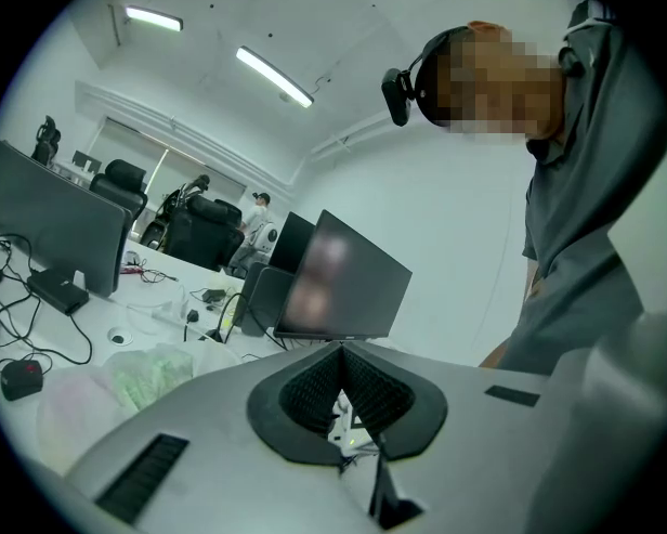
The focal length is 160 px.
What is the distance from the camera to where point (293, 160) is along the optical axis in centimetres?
269.8

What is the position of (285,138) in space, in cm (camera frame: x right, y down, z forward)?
(-89.5, -235.6, 246.3)

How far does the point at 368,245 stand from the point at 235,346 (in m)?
0.521

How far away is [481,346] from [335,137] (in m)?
2.904

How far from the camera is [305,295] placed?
0.431m

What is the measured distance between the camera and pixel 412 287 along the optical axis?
110.6cm

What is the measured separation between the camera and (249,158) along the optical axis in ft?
7.398

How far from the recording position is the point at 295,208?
3.105 m

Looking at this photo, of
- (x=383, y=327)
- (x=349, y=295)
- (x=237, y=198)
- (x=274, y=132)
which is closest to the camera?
(x=349, y=295)

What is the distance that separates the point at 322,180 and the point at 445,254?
7.984ft

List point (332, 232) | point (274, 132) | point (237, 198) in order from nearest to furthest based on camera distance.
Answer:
point (332, 232) → point (274, 132) → point (237, 198)

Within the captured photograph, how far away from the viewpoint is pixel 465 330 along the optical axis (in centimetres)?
77.2

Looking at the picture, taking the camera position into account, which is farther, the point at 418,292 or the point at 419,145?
the point at 419,145

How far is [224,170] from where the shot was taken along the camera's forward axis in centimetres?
241.7

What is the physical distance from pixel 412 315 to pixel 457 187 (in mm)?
1069

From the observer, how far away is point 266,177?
2.554m

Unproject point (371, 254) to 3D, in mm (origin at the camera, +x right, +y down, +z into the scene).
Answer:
(132, -44, 549)

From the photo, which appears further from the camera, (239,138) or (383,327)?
(239,138)

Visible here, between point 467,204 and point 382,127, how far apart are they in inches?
57.53

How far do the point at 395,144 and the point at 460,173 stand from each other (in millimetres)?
1040

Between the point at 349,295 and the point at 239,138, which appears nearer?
the point at 349,295

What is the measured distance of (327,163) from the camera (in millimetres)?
2815

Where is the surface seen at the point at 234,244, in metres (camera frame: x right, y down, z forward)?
(-0.916, -0.206, 1.376)
